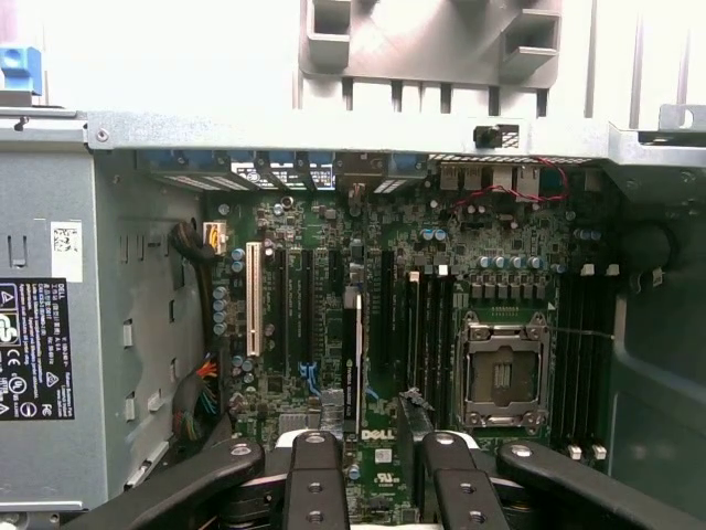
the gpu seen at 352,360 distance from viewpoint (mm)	267
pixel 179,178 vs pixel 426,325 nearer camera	pixel 179,178
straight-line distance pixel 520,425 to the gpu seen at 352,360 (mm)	175
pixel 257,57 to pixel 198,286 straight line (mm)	184
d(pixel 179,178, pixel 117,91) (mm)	154
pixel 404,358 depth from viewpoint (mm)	344
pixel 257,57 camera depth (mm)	339
